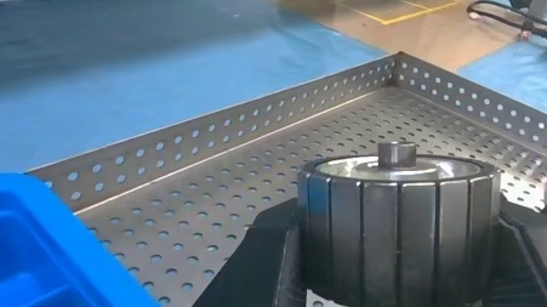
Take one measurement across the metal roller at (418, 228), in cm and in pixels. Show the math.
Physical size ≈ 3.3 cm
Edge pixels: (301, 228), (491, 228)
Size in the image = 491 - 301 = 190 px
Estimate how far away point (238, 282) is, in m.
0.069
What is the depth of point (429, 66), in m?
0.524
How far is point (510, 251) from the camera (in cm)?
7.8
